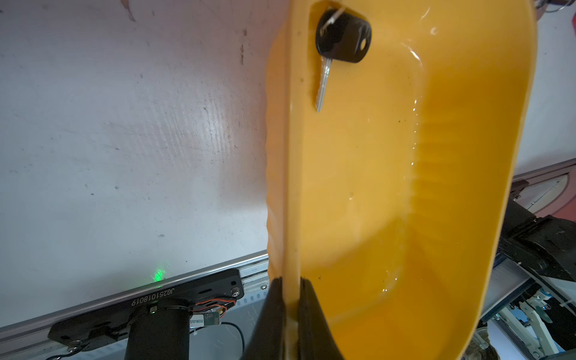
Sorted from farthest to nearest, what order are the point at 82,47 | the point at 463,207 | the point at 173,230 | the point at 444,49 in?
the point at 173,230
the point at 463,207
the point at 444,49
the point at 82,47

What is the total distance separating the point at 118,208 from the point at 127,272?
8.9 centimetres

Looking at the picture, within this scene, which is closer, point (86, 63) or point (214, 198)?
point (86, 63)

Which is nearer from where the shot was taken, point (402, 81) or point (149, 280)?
point (402, 81)

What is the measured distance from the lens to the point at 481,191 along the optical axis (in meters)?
0.150

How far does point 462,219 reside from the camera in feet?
0.529

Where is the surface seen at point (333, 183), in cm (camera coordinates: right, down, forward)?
(3.3, 0.4, 14.8)

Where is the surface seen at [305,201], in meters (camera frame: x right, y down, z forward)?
(0.012, 0.016, 0.140)

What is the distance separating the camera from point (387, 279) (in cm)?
19.1

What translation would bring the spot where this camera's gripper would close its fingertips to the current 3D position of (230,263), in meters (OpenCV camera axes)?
(-0.073, 0.052, 0.158)

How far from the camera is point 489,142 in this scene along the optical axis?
0.460ft

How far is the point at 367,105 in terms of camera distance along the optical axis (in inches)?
5.60

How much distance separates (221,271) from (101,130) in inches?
7.67

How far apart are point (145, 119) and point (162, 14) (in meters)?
0.057

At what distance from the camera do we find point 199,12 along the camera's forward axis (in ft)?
0.346

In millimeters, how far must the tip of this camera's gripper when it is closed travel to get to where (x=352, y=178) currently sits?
92

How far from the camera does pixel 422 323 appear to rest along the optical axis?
0.564ft

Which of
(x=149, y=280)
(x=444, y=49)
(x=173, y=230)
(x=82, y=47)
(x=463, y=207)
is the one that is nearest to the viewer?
(x=82, y=47)

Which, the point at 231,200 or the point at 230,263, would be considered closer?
the point at 231,200

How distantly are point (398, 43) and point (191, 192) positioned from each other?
188mm

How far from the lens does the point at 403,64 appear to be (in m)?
0.144

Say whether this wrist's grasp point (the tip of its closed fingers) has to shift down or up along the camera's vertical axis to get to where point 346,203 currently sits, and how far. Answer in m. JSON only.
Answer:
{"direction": "up", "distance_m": 0.031}

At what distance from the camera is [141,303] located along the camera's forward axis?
0.226 meters

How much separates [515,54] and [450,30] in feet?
0.126

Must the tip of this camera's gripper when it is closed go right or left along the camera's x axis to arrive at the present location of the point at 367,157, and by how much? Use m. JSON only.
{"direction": "right", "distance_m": 0.060}

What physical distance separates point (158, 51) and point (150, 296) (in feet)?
0.797

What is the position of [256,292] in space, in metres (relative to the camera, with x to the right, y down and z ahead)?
(-0.049, 0.162, 0.302)
